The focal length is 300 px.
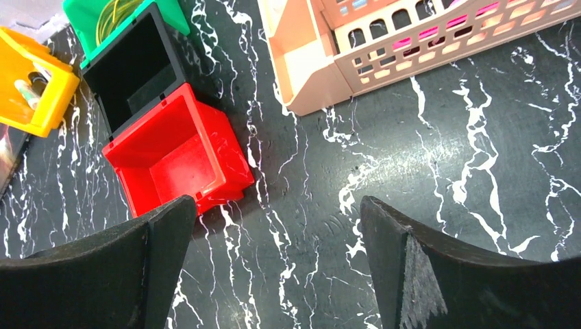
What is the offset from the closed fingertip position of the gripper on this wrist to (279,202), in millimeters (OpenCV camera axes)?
(-6, 23, 194)

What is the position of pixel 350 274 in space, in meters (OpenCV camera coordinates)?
(0.061, 0.110, 0.304)

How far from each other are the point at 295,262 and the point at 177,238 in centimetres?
22.5

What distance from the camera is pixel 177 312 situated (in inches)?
15.15

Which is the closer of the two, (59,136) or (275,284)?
(275,284)

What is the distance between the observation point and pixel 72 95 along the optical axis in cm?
51.2

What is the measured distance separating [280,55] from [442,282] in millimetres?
310

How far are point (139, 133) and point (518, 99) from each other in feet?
1.264

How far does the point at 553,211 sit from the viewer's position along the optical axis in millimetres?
244

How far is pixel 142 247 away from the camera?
94mm

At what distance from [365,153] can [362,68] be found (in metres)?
0.086

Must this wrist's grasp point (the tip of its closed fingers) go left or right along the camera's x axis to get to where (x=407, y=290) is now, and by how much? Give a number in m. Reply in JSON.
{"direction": "right", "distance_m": 0.043}

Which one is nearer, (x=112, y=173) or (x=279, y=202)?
(x=279, y=202)

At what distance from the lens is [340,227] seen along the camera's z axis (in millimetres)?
312

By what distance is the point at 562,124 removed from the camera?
247 mm

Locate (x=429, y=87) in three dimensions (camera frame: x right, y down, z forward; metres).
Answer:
(0.137, -0.079, 0.291)

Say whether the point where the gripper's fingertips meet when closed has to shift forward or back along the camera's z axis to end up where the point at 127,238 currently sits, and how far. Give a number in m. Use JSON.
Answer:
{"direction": "back", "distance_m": 0.060}

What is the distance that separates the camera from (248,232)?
1.165 feet

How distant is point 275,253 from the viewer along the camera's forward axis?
339 mm

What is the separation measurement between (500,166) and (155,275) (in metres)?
0.285

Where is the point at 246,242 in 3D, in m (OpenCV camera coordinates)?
(-0.053, 0.089, 0.355)

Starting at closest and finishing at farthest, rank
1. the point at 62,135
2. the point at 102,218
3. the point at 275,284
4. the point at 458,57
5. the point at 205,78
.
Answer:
the point at 458,57 → the point at 275,284 → the point at 205,78 → the point at 102,218 → the point at 62,135

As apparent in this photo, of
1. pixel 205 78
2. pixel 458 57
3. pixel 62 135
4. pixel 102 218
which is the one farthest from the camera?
pixel 62 135

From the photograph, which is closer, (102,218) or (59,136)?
(102,218)

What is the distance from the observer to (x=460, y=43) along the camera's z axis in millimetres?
258

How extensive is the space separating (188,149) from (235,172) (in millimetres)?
118

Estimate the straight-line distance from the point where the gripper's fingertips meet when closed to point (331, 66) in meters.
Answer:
0.146
